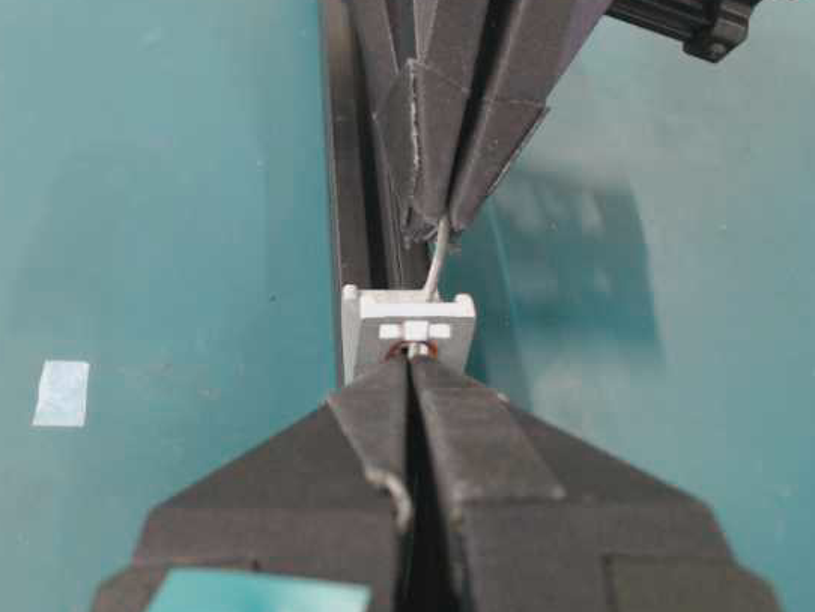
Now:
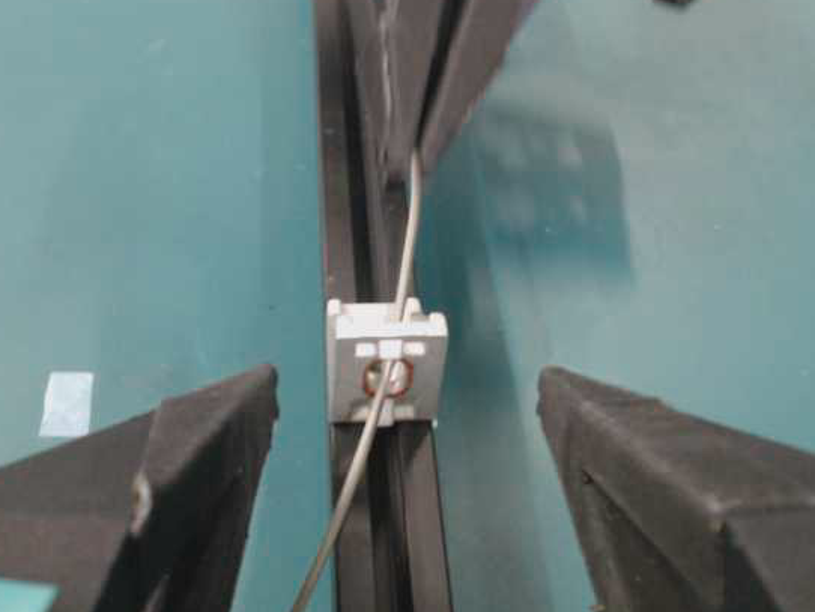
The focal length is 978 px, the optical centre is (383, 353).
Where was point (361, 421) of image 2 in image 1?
hidden
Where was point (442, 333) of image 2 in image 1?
[470, 314]
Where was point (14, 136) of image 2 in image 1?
[7, 119]
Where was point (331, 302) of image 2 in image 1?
[347, 288]
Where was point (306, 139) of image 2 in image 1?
[308, 130]
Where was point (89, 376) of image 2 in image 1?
[85, 366]
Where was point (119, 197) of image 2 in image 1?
[117, 184]
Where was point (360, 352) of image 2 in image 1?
[383, 333]
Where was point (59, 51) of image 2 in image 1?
[54, 37]
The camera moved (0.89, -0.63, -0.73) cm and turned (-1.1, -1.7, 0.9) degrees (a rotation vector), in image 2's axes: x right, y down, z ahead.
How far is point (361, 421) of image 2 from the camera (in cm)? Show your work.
In image 1: hidden, so can't triangulate
Depth by eye ~ 18.5 cm
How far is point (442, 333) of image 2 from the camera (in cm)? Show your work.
In image 1: (470, 314)
Lens distortion: small
With the camera's turn undone = (470, 314) rotated by (1.1, 1.7, -0.9) degrees = (499, 293)
Disparity in x = 499 - 442 = 57 px
Pixels from centre = 499 - 383 = 116 px
Depth = (focal length * move right - pixels from centre * move ahead) / disparity = (978 * 0.89 - 116 * (-0.73)) / 57 = (870.42 - (-84.68)) / 57 = 955.1 / 57 = 16.8 cm
